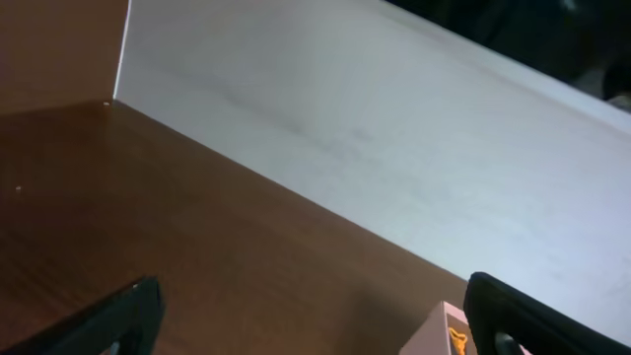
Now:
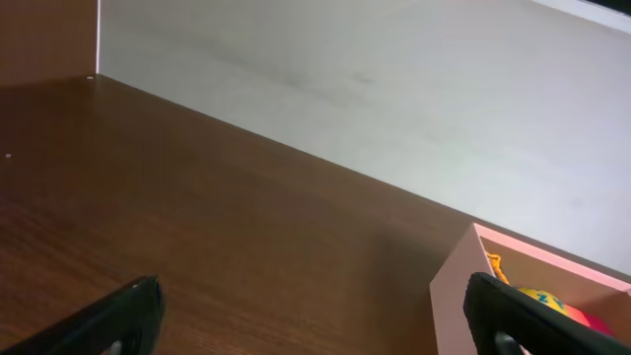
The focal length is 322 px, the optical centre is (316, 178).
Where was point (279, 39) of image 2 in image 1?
[286, 90]
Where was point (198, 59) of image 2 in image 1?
[209, 98]
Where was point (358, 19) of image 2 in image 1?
[362, 81]
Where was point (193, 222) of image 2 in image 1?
[181, 268]
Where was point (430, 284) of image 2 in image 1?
[400, 351]
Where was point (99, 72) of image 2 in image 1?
[115, 98]
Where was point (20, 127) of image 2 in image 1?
[34, 156]
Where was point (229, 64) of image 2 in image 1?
[237, 106]
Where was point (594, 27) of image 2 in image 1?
[581, 116]
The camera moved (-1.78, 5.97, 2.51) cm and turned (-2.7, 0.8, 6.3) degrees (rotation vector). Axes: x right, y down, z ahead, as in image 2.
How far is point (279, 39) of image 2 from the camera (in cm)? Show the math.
Same point in image 1: (286, 90)
Lens distortion: small
Without the rotation = (286, 90) rotated by (2.7, -0.8, -6.3) degrees = (271, 77)
Shift in y = 77 − 39 = 38 px
Pixels from centre = 77 − 178 = -101 px
Depth = (focal length × move down − pixels from centre × move ahead) ÷ shift = (322 × 5.97 − (-101) × 2.51) ÷ 38 = (1922.34 − (-253.51)) ÷ 38 = 2175.85 ÷ 38 = 57.3 cm
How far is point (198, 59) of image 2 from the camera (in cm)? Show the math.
Same point in image 1: (209, 98)
Lens distortion: small
Without the rotation = (209, 98) rotated by (2.7, -0.8, -6.3) degrees = (194, 94)
Shift in y = 94 − 59 = 35 px
Pixels from centre = 94 − 178 = -84 px
Depth = (focal length × move down − pixels from centre × move ahead) ÷ shift = (322 × 5.97 − (-84) × 2.51) ÷ 35 = (1922.34 − (-210.84)) ÷ 35 = 2133.18 ÷ 35 = 60.9 cm
